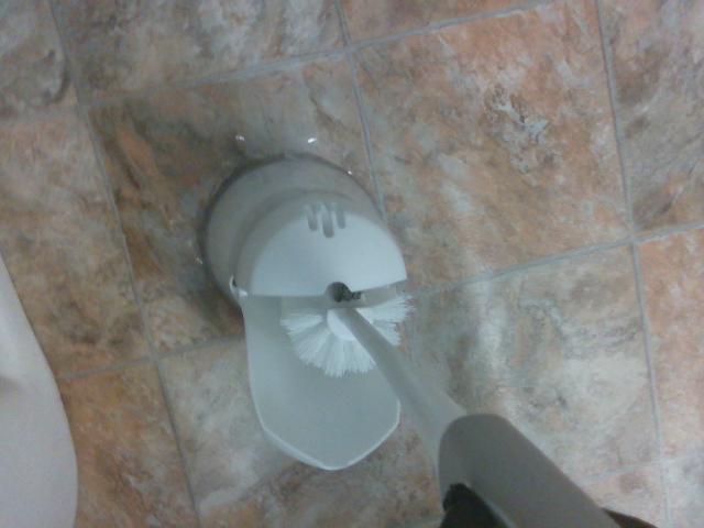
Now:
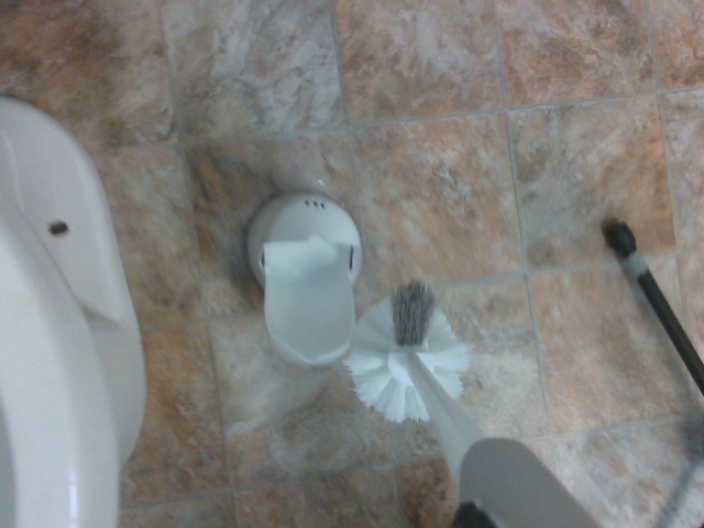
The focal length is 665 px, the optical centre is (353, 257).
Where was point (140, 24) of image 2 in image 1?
out of view
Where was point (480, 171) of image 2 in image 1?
[559, 94]
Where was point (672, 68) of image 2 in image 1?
out of view
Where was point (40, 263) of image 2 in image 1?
out of view
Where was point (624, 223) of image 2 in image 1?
out of view
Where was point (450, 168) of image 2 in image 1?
[513, 96]
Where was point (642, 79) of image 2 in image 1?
out of view
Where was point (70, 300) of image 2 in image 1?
out of view
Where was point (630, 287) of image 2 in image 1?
out of view
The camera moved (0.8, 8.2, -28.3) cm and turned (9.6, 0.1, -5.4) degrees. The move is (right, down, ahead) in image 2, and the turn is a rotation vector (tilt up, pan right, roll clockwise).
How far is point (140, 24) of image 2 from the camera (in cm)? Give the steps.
Same point in image 1: out of view, so can't triangulate
Depth by eye ≈ 76.9 cm
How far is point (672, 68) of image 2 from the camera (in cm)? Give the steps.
Same point in image 1: out of view, so can't triangulate
Depth by eye ≈ 84.6 cm
